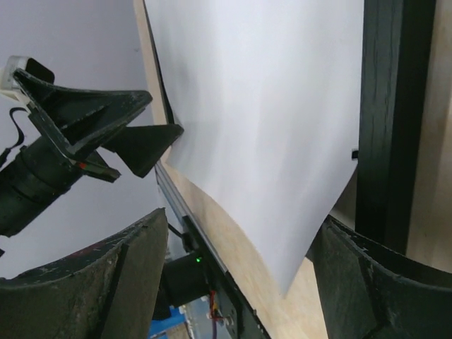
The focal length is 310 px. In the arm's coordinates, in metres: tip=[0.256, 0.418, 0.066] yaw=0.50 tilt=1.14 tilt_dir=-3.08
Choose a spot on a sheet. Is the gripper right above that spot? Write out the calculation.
Sheet: pixel (261, 58)
Where the gripper would land: (311, 192)
Offset right in the image ≈ -0.058 m
Offset up in the image ≈ 0.063 m
Image right, in the arm's axes = (cos(yaw), sin(yaw)) = (cos(0.50), sin(0.50)) = (0.878, 0.479)
Image up, in the arm's axes = (-sin(yaw), cos(yaw)) = (-0.479, 0.878)
Move = offset right * image right + offset up * image up = -0.058 * (0.878, 0.479) + 0.063 * (-0.479, 0.878) = (-0.081, 0.028) m
Goal = tip + move = (0.256, 0.418) + (-0.081, 0.028) = (0.175, 0.446) m
Distance to move = sqrt((-0.081)^2 + 0.028^2) = 0.086 m
Lined up (within 0.02 m)? 0.086 >= 0.02, so no
